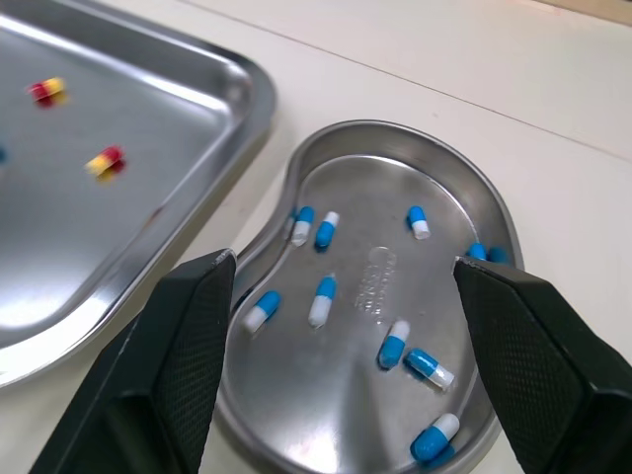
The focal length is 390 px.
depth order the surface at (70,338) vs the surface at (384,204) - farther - The surface at (384,204)
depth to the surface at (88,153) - 19.9 cm
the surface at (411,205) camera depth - 20.5 cm
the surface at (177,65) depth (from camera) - 22.9 cm
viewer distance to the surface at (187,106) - 22.8 cm
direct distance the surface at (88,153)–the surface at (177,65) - 7.6 cm
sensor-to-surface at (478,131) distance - 25.4 cm
